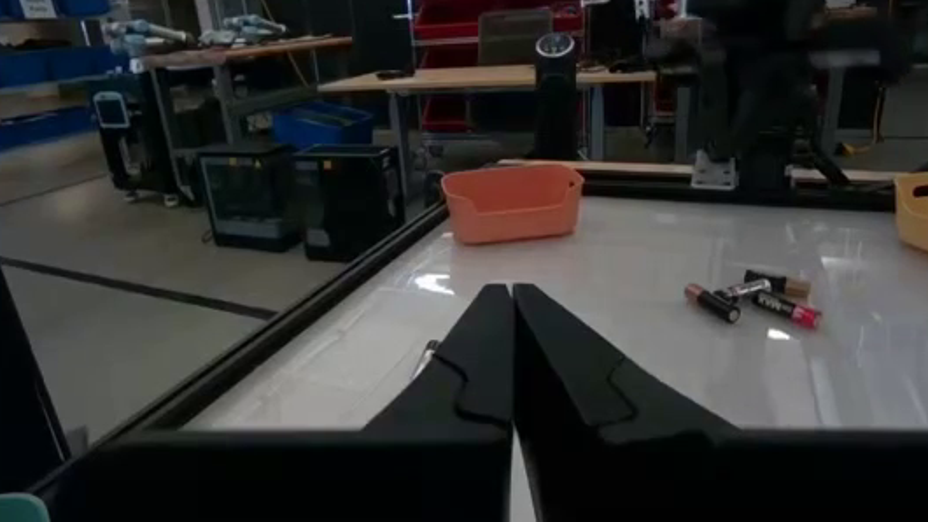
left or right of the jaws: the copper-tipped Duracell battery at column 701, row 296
right
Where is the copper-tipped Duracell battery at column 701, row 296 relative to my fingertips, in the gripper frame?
right 18.9 cm / down 16.5 cm / forward 31.1 cm
